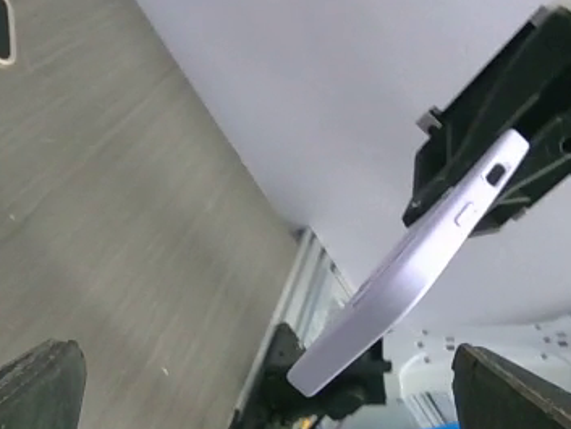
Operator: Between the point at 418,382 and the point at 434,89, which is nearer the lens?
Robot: the point at 418,382
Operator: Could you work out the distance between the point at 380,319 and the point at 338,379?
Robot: 460 millimetres
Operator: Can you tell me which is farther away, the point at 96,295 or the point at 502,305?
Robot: the point at 502,305
